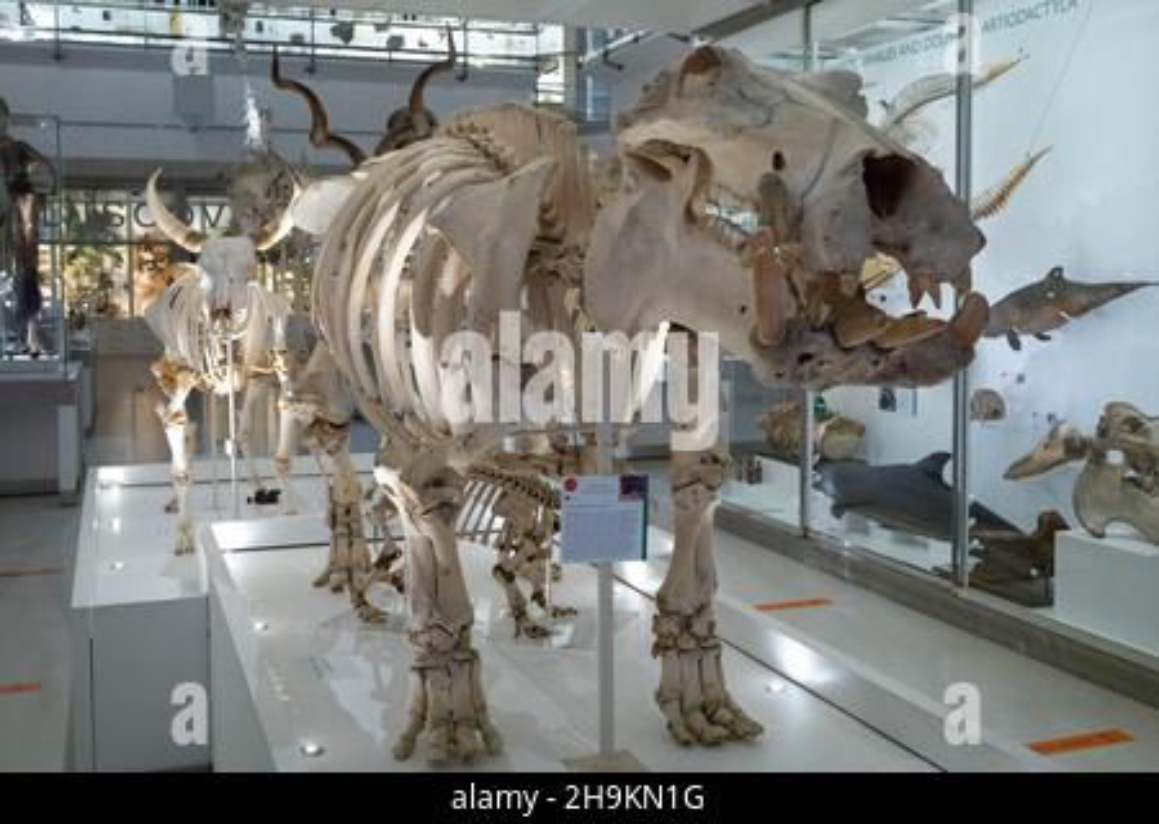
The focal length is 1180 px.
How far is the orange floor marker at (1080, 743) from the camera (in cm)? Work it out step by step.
Opposite edges: (1030, 749), (1129, 734)
Physical size across the view ≈ 36.6 cm
Apparent size = √((1129 − 1030)² + (749 − 734)²) = 100 px
Depth = focal length × physical size / apparent size = 1180 × 36.6 / 100 = 431.9 cm
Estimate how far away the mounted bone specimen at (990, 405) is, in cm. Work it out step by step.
Opposite edges: (969, 405), (1005, 405)
Physical size across the view ≈ 18.2 cm
Apparent size = 1005 − 969 = 36 px
Depth = focal length × physical size / apparent size = 1180 × 18.2 / 36 = 596.6 cm
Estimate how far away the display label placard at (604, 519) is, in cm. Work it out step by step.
Opposite edges: (560, 519), (648, 519)
Physical size across the view ≈ 20.1 cm
Apparent size = 648 − 560 = 88 px
Depth = focal length × physical size / apparent size = 1180 × 20.1 / 88 = 269.5 cm
